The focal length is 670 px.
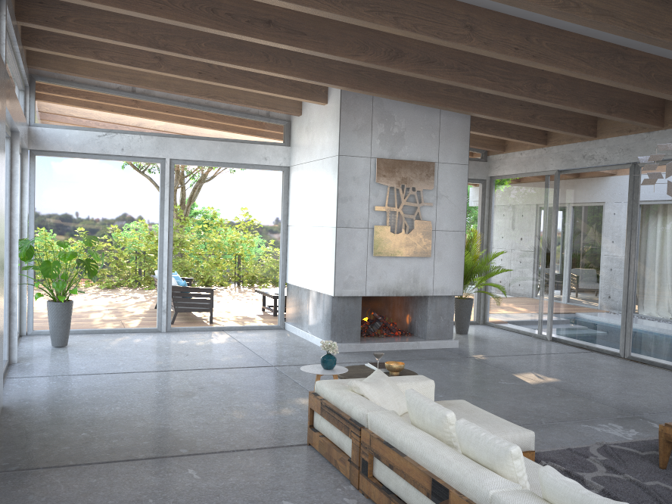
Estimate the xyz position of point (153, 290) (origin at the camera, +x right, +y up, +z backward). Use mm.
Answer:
(-2827, -591, -10306)

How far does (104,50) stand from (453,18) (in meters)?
4.48

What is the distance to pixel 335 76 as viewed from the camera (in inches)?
328

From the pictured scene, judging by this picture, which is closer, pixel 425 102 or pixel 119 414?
pixel 119 414

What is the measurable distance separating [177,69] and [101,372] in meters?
3.96

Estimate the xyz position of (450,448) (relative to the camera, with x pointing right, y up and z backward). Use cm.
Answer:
(62, -106, -363)

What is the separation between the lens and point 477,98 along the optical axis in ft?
29.9

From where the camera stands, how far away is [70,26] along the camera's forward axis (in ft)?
23.5

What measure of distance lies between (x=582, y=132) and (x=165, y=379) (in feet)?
22.2

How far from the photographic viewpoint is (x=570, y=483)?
289 cm

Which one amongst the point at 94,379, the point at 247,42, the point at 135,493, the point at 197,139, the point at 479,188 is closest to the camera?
the point at 135,493

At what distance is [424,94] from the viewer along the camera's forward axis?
8816 mm

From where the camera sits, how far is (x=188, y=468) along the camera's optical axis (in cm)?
461

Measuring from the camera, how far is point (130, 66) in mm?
8469

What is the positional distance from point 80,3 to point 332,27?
2479mm

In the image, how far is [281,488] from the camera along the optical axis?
4.33 metres

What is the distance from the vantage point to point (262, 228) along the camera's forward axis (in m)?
10.9

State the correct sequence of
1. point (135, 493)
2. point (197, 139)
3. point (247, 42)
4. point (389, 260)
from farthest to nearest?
point (197, 139) > point (389, 260) > point (247, 42) > point (135, 493)

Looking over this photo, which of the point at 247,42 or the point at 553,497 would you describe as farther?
the point at 247,42

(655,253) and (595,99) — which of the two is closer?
(595,99)

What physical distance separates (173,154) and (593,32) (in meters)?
6.20

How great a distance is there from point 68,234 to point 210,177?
7.51 ft

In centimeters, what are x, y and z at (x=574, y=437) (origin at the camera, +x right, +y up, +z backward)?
(202, -157, -571)
